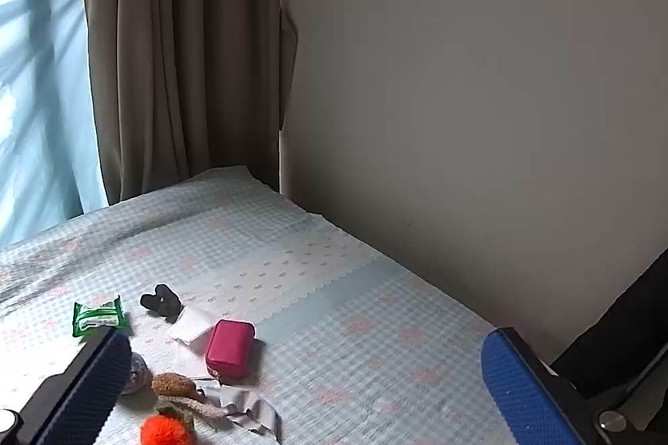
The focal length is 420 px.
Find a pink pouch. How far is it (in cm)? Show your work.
Pixel: (233, 339)
Edge pixels: (207, 345), (250, 353)
Span in the image = sqrt((250 - 207)**2 + (353 - 345)**2) = 44 px
True span ~ 7.0 cm
Distance from the camera = focal length * true span / span in the image = 420 * 7.0 / 44 = 66.8 cm
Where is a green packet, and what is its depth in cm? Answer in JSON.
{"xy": [86, 318], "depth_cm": 66.1}
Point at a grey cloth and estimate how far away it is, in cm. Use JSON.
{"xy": [191, 49], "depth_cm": 102.6}
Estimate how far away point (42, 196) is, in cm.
105.6
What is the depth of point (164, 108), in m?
1.038
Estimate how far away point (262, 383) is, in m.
0.621
